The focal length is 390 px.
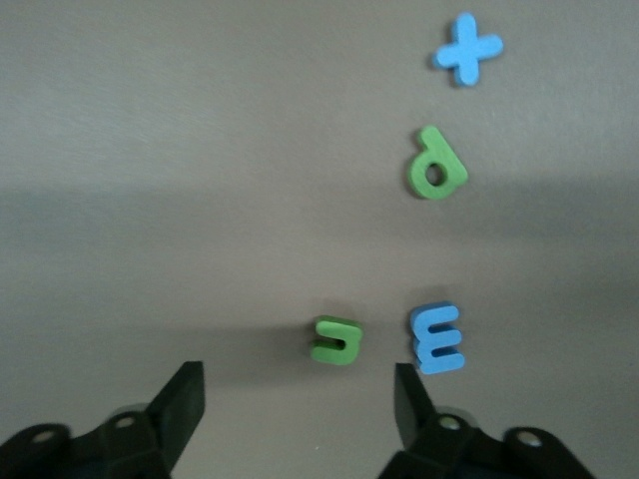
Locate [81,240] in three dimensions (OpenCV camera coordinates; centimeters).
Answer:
(-12.3, -0.1, 19.6)

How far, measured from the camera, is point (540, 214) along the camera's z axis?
19.6 cm

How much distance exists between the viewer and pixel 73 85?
18.1cm

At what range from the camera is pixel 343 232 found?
0.196 meters

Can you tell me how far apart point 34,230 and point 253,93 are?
0.131 meters

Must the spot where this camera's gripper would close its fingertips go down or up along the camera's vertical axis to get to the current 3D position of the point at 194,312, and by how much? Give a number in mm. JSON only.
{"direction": "up", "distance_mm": 26}

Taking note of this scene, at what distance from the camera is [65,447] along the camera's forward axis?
10.1cm

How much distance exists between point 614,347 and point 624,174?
0.094m

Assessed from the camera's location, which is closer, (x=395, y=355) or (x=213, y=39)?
(x=213, y=39)

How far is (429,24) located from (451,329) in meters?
0.149

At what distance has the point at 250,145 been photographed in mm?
187

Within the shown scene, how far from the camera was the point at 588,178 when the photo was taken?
0.192 metres

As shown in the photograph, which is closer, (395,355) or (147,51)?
(147,51)

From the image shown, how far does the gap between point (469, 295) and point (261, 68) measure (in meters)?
0.155

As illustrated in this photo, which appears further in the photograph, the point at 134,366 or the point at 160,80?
the point at 134,366

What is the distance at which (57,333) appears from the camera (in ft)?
0.674

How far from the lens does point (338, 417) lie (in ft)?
0.713

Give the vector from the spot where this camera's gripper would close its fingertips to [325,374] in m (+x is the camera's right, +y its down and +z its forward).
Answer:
(0.012, 0.010, 0.048)

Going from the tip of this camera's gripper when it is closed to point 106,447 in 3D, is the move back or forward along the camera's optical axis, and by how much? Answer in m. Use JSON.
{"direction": "back", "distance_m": 0.066}

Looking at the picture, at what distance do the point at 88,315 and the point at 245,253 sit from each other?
0.299 ft

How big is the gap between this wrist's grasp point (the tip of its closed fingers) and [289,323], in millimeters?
46

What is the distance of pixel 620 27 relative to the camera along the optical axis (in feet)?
0.586

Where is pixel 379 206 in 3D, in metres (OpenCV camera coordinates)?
(0.029, -0.019, 0.194)

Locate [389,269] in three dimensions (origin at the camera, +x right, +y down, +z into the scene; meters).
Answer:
(0.035, 0.014, 0.201)

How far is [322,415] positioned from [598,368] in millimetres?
156
